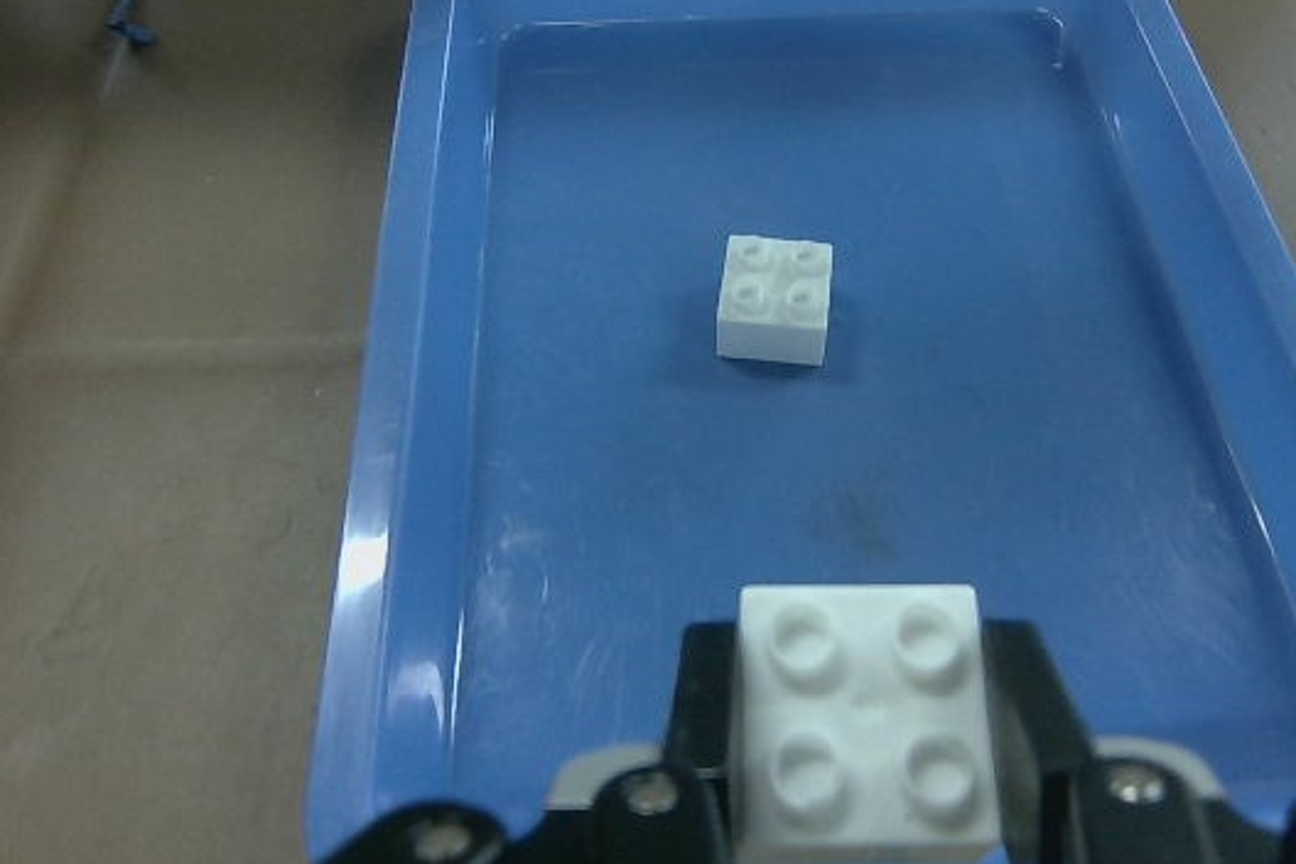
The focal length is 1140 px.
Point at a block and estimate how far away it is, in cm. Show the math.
Position in the image: (774, 305)
Edges: (768, 359), (779, 241)
Apparent span = √((779 − 768)² + (359 − 241)²) = 119 px
Real span ≈ 3.6 cm
Depth = focal length × real span ÷ apparent span = 1140 × 3.6 ÷ 119 = 34.5 cm
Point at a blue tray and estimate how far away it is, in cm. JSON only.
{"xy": [1078, 406], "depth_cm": 33.8}
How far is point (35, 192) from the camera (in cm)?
37.4
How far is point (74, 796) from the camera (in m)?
0.26
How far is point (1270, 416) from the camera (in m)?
0.32
